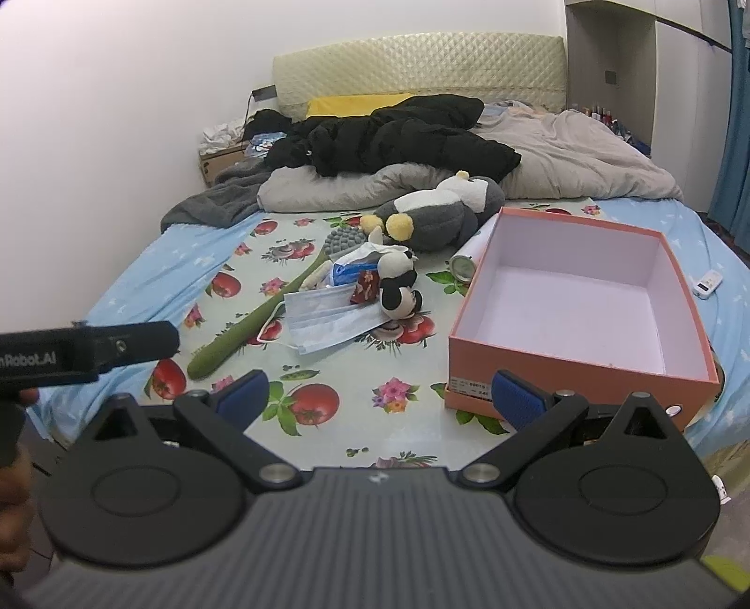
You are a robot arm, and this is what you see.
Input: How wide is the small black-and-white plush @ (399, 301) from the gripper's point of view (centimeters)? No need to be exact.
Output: Approx. 6 centimeters
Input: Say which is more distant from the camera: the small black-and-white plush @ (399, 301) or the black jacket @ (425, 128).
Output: The black jacket
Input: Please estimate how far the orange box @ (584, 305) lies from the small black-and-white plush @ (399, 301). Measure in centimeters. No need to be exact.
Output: Approx. 31 centimeters
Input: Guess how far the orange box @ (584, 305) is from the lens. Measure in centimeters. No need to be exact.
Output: Approx. 50 centimeters
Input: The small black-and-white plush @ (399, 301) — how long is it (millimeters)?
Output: Approx. 107 millimeters
